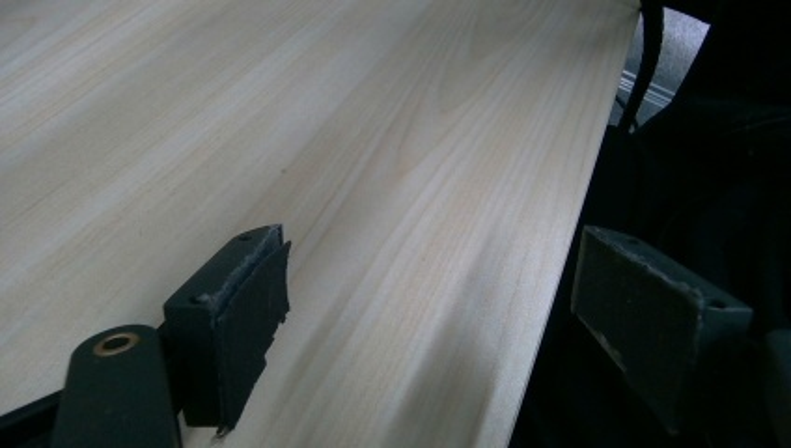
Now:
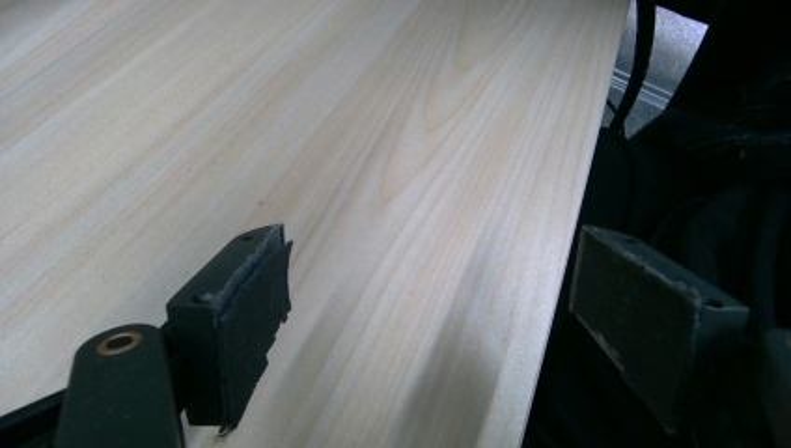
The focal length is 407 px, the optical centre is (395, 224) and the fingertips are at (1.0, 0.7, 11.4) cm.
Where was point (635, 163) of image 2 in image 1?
[640, 159]
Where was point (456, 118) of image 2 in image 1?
[470, 101]
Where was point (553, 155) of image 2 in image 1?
[563, 138]
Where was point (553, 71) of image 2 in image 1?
[566, 60]
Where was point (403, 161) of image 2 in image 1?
[418, 139]
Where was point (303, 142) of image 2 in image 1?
[323, 120]
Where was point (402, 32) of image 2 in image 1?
[421, 20]
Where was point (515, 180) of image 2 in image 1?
[525, 160]
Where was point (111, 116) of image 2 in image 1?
[130, 102]
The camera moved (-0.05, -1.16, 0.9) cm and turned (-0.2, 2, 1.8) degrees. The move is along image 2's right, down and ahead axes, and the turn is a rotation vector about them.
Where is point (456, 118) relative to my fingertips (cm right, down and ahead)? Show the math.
Match in image 1: (470, 101)
Lens distortion: small
Corrected for the turn = (470, 101) rotated by (0.2, -2, -1.8) degrees = (452, 98)
Disparity in y = 98 - 118 = -20 px
Pixels from centre = 98 - 224 = -126 px
Depth = (focal length × move down - pixels from centre × move ahead) / disparity = (407 × (-1.16) - (-126) × 0.9) / (-20) = (-472.12 - (-113.4)) / (-20) = -358.72 / (-20) = 17.9 cm
Right of the camera = (x - centre x) × depth / focal length = (456 - 395) × 17.9 / 407 = 2.7 cm
Down from the camera = (y - centre y) × depth / focal length = (118 - 224) × 17.9 / 407 = -4.7 cm
From the fingertips = (right, down, depth) - fingertips = (2.7, -4.7, 17.9) - (1.0, 0.7, 11.4) = (1.7, -5.4, 6.5) cm
Is that point where the fingertips would close? no
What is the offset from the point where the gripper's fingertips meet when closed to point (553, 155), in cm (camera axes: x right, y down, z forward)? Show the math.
Match in image 1: (563, 138)
Lens distortion: small
Corrected for the turn = (563, 138) rotated by (0.2, -2, -1.8) degrees = (544, 133)
Disparity in y = 133 - 155 = -22 px
Pixels from centre = 133 - 224 = -91 px
Depth = (focal length × move down - pixels from centre × move ahead) / disparity = (407 × (-1.16) - (-91) × 0.9) / (-22) = (-472.12 - (-81.9)) / (-22) = -390.22 / (-22) = 17.7 cm
Right of the camera = (x - centre x) × depth / focal length = (553 - 395) × 17.7 / 407 = 6.9 cm
Down from the camera = (y - centre y) × depth / focal length = (155 - 224) × 17.7 / 407 = -3.0 cm
From the fingertips = (right, down, depth) - fingertips = (6.9, -3.0, 17.7) - (1.0, 0.7, 11.4) = (5.9, -3.7, 6.3) cm
Is that point where the fingertips would close? no
